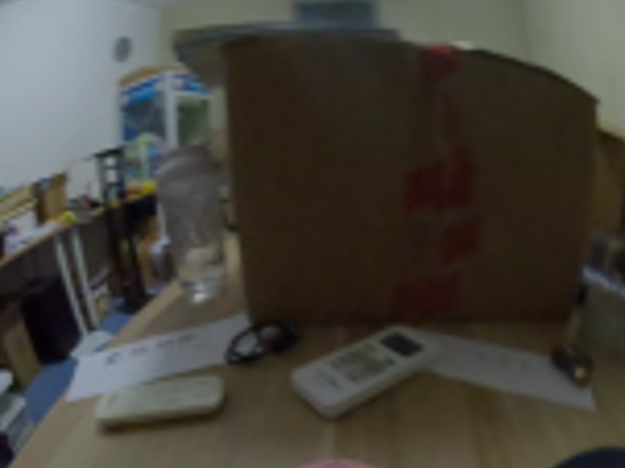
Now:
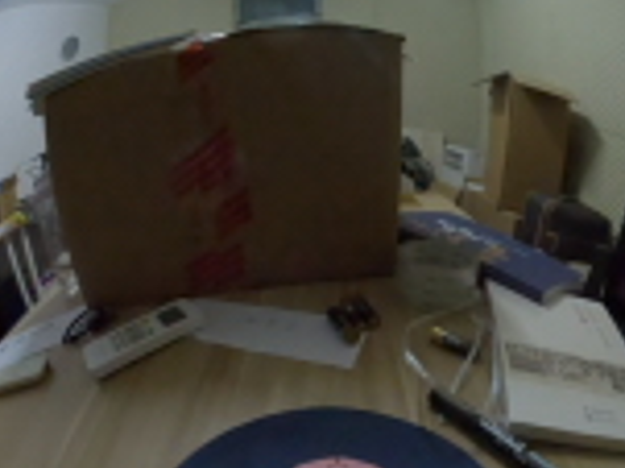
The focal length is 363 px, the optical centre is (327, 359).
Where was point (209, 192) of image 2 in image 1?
[441, 212]
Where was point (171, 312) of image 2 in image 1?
[398, 341]
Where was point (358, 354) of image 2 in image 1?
[592, 396]
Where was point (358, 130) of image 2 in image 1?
[571, 180]
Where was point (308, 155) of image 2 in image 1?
[534, 195]
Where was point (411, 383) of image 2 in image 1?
out of view
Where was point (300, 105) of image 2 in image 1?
[533, 144]
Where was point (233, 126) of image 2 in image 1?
[475, 148]
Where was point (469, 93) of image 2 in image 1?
hidden
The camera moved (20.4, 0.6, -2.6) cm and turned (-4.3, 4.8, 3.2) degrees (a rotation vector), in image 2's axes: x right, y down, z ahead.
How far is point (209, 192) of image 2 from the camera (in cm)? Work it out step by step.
Same point in image 1: (441, 212)
Lens distortion: too large to triangulate
Depth ≈ 34.7 cm
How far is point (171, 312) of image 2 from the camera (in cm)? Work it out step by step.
Same point in image 1: (398, 341)
Lens distortion: too large to triangulate
Depth ≈ 36.1 cm
